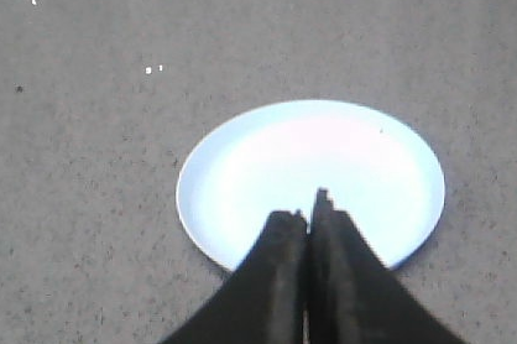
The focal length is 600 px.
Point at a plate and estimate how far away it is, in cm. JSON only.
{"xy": [267, 160], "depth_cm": 46.9}
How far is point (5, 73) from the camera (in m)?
0.586
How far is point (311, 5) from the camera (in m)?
0.677
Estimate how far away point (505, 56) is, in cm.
57.5
